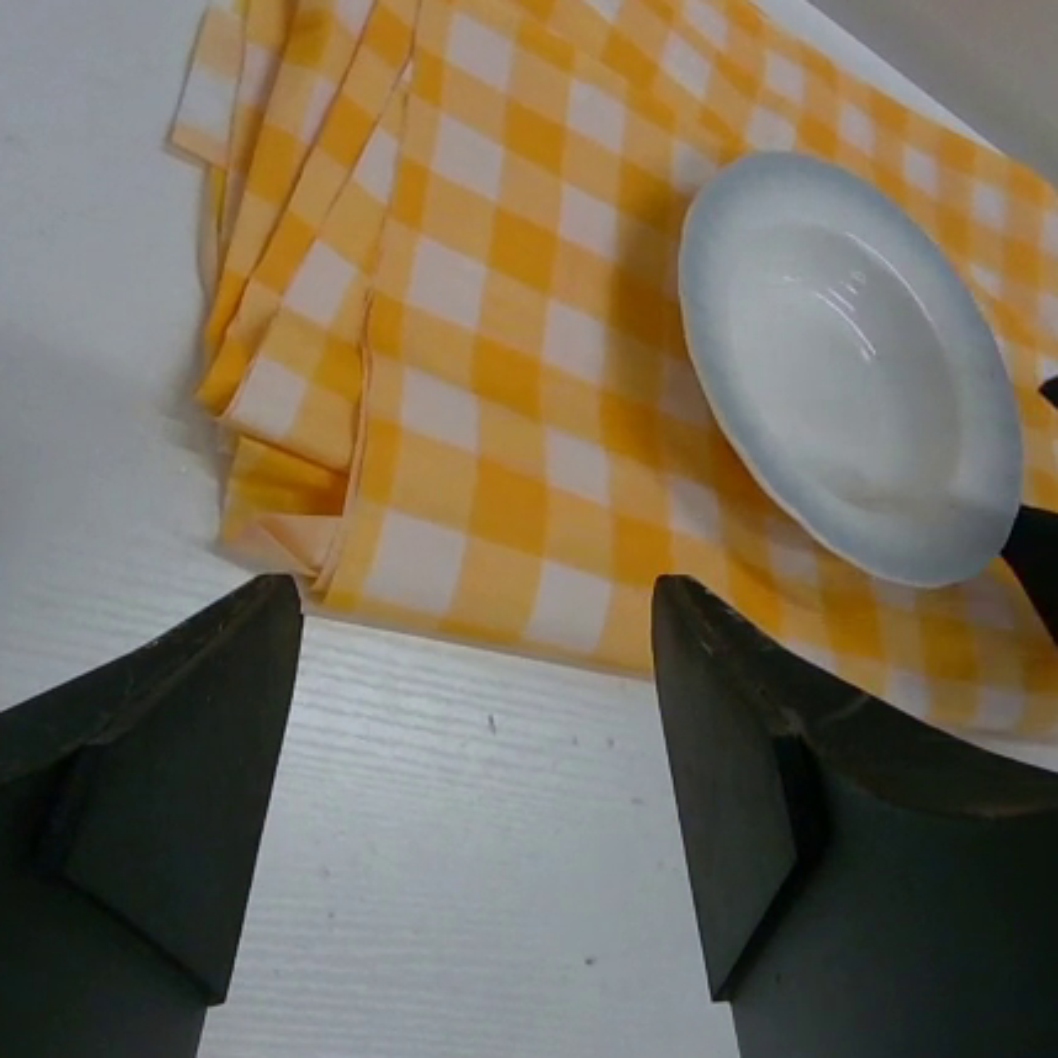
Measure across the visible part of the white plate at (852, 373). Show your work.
Physical size ≈ 18.2 cm
Edge pixels: (720, 173), (983, 567)
Apparent size = √((983 − 720)² + (567 − 173)²) = 474 px
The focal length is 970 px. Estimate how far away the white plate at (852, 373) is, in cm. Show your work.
Depth = focal length × physical size / apparent size = 970 × 18.2 / 474 = 37.2 cm
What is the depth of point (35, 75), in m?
0.27
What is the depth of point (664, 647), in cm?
14.1
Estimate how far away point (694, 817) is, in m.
0.12
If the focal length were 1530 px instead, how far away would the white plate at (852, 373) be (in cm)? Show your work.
Depth = focal length × physical size / apparent size = 1530 × 18.2 / 474 = 58.7 cm
